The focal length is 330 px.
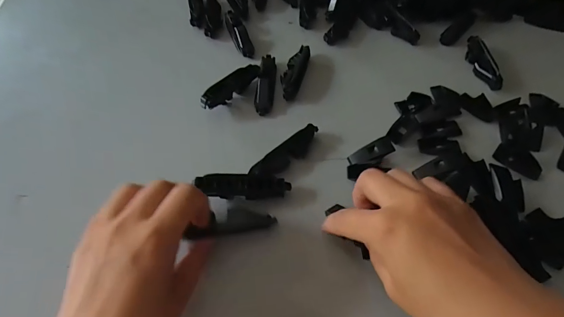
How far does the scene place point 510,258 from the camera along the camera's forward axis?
0.605 ft

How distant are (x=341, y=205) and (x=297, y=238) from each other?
0.161 feet

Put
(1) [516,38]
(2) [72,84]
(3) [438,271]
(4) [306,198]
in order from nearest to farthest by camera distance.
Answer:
(3) [438,271]
(4) [306,198]
(2) [72,84]
(1) [516,38]

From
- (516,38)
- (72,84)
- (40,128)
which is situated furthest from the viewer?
(516,38)

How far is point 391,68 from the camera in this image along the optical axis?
383 millimetres

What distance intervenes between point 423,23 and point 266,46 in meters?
0.202

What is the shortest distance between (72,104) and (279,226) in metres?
0.253

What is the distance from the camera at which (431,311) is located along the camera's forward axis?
174mm

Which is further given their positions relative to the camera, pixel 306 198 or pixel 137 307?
pixel 306 198

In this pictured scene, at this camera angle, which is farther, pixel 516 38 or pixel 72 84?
pixel 516 38

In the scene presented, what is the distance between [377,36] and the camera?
16.38 inches

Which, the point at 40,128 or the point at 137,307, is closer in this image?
the point at 137,307

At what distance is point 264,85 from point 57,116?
21.0 cm

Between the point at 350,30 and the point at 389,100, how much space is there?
12.1cm

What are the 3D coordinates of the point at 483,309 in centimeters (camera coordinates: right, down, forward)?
(9.7, 7.3, 16.1)

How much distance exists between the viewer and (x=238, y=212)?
26.5 centimetres

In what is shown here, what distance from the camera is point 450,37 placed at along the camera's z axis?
0.412 m

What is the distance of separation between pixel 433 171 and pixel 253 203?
165 mm

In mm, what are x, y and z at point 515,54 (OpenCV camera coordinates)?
(285, -126, 406)

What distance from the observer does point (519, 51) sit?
1.336 feet

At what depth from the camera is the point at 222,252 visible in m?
0.258

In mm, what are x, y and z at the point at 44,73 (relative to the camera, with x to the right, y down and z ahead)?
(-253, -90, 355)

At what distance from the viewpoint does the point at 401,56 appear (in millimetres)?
394
